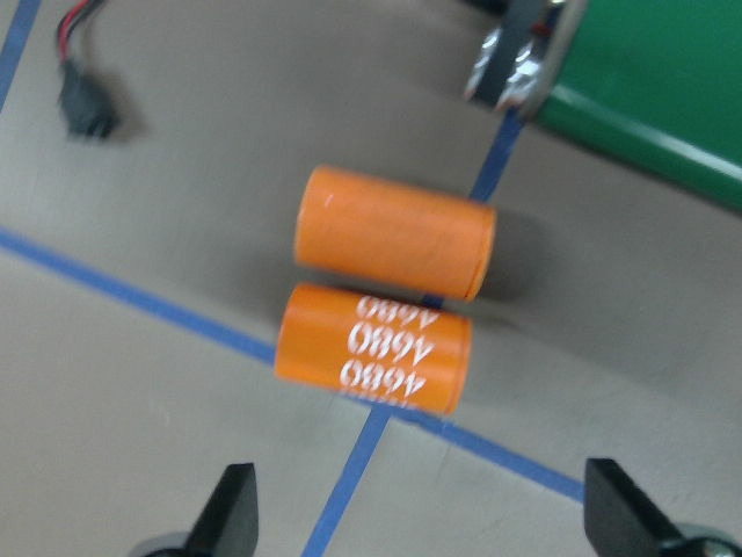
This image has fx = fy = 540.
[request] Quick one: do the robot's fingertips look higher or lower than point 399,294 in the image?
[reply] lower
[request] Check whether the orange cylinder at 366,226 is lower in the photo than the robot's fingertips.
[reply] no
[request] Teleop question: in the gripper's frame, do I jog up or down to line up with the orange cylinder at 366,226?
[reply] up
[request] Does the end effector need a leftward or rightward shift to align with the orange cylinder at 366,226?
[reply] left
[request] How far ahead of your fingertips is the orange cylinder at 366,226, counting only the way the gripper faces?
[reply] roughly 2.9 in
